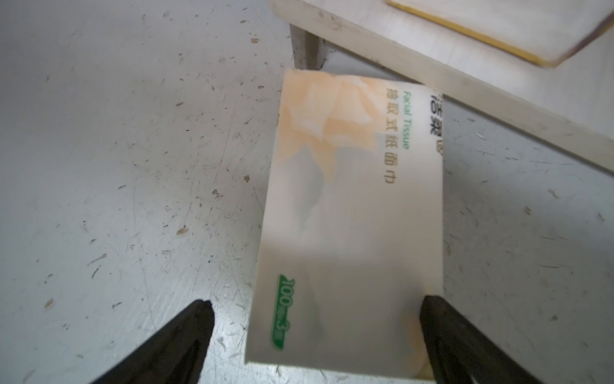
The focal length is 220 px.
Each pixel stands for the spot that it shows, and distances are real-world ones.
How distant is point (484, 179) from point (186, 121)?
231 millimetres

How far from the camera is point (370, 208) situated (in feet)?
0.339

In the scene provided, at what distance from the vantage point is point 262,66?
0.590 feet

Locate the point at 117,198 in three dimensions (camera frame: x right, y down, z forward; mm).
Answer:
(-136, 4, 161)

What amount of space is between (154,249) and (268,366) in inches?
4.15

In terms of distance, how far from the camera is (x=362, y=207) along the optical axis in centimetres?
10.3

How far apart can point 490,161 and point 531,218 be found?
47 millimetres

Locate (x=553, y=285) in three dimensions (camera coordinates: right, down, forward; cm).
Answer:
(17.2, 6.1, 14.9)

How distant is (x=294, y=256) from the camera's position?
9.8 cm

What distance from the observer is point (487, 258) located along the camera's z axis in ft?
0.500

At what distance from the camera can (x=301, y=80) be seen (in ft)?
0.376

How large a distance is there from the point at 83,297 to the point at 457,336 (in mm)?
212

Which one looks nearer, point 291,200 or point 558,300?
point 291,200

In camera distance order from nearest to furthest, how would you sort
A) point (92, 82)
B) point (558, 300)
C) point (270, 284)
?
point (270, 284) < point (558, 300) < point (92, 82)

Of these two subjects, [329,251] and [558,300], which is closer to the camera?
[329,251]

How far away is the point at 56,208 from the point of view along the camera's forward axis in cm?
15.9

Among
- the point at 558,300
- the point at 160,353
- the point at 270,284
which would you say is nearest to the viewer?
the point at 160,353

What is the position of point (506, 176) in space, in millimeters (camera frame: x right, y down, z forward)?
(151, -11, 162)

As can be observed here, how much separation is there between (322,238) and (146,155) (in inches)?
5.94

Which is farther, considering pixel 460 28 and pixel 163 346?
pixel 460 28

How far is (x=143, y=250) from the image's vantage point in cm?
15.4

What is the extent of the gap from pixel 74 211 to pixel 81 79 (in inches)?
3.91

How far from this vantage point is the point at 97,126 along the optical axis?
0.171m
